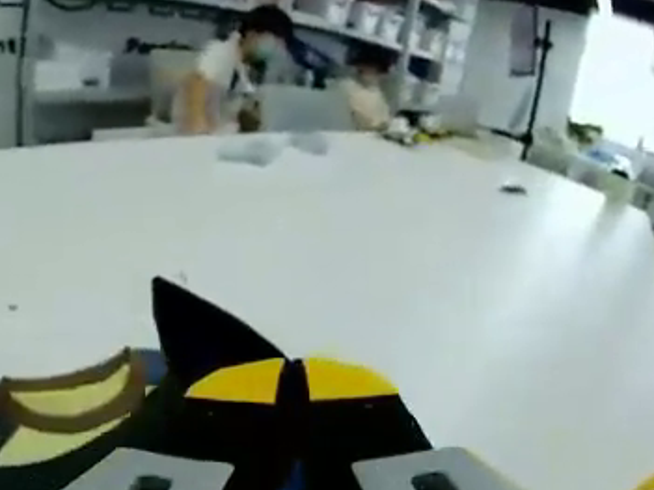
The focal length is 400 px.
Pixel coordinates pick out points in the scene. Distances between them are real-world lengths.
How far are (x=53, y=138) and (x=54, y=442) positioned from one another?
2366 millimetres

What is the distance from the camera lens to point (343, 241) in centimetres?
61.6

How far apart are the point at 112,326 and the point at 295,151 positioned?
78.8cm

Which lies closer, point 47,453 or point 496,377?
point 47,453

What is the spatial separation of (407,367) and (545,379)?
16.9 cm

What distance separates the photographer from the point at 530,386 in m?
0.371

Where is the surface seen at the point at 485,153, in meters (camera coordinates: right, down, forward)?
(0.661, -0.353, 1.514)

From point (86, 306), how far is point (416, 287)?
0.402 metres

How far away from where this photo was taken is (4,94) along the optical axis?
1629mm

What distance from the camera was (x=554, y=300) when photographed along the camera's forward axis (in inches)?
21.56

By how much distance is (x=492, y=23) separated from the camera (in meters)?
4.617

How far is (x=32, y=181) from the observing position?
0.547 m

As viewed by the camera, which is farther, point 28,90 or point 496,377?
point 28,90

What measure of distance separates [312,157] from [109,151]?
515 mm

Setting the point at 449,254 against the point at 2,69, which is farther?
the point at 2,69

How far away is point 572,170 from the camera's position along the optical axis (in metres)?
2.555

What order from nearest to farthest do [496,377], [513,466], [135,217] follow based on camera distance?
[513,466] < [496,377] < [135,217]

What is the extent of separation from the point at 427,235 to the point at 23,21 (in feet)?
7.985

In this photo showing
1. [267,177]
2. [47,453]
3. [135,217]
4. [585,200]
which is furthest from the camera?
[585,200]

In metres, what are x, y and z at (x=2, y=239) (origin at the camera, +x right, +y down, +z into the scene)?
(-0.415, 0.013, 0.388)

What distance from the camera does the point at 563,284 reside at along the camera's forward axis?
0.604 meters

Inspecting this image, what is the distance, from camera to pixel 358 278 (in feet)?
1.711

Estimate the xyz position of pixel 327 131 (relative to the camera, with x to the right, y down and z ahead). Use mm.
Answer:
(3, -401, 1364)
